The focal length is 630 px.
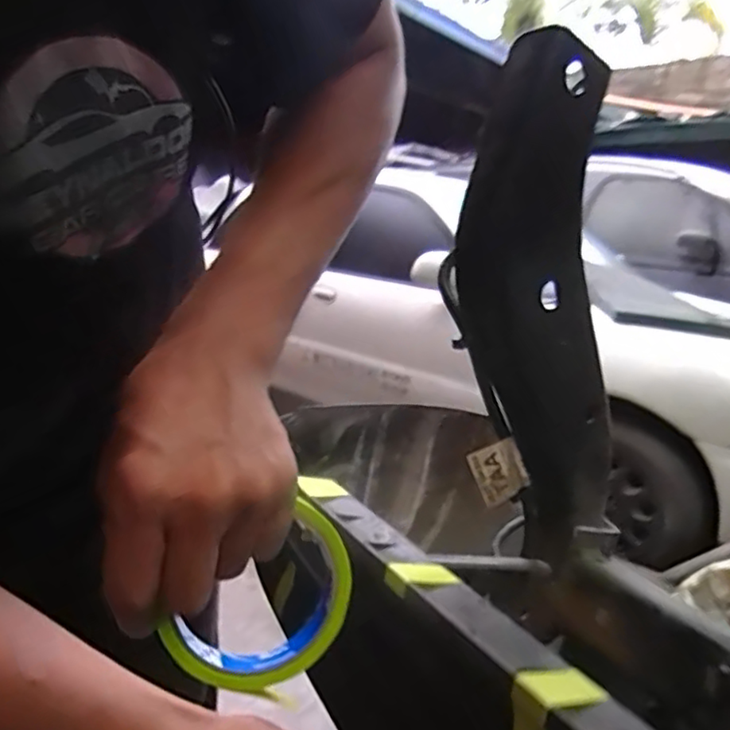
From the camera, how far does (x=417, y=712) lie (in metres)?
0.35

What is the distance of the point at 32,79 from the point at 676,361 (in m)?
2.16

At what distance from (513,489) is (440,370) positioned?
206.1cm

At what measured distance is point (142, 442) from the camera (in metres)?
0.26

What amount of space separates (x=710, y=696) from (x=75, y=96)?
1.473ft

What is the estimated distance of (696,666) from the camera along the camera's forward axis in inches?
15.24

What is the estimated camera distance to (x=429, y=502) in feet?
2.08

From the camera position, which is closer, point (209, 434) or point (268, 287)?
point (209, 434)

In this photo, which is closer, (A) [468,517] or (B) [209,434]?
(B) [209,434]

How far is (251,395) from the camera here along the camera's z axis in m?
0.30

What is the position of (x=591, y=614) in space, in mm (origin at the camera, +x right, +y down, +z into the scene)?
(162, 179, 449)

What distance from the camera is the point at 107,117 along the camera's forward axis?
8.41 inches

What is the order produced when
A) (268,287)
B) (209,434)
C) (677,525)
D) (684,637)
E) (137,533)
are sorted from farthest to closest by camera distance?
(677,525)
(684,637)
(268,287)
(209,434)
(137,533)

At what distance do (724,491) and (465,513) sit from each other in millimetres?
1530

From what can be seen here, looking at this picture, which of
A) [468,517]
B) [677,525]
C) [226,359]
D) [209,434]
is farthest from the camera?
[677,525]

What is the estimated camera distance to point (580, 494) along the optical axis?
0.47m

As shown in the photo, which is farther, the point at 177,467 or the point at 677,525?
the point at 677,525

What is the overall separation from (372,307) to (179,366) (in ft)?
7.68

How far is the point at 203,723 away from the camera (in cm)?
33.0

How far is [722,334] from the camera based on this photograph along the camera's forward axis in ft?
6.83

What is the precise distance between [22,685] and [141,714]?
2.31 inches

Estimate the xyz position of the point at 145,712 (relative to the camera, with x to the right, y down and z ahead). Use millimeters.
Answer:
(-112, 178, 320)

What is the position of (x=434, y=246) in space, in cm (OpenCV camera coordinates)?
(26.1, -44.3, 234.7)
